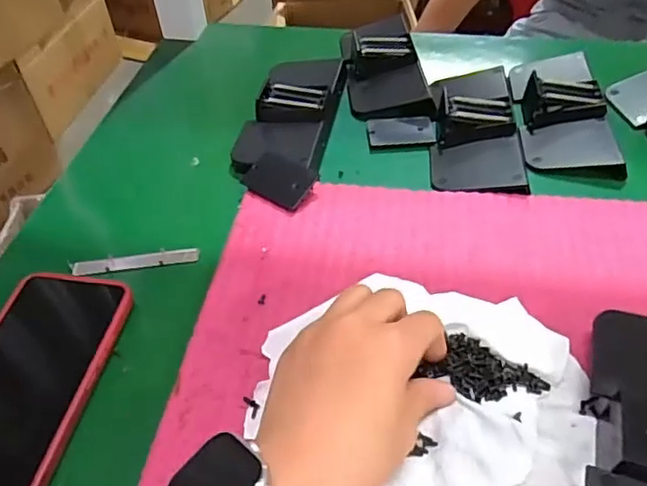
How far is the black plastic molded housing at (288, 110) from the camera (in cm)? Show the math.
Edges: (342, 59), (237, 174)
True span ≈ 13.9 cm
Span in pixels = √((342 - 237)² + (174 - 59)²) = 156 px
Focal length ≈ 570 px
Distance from the camera = focal length × true span / span in pixels = 570 × 13.9 / 156 = 50.8 cm
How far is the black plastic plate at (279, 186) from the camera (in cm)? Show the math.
Edges: (253, 165), (308, 193)
True span ≈ 4.8 cm
Span in pixels = √((308 - 253)² + (193 - 165)²) = 62 px
Distance from the camera = focal length × true span / span in pixels = 570 × 4.8 / 62 = 44.1 cm
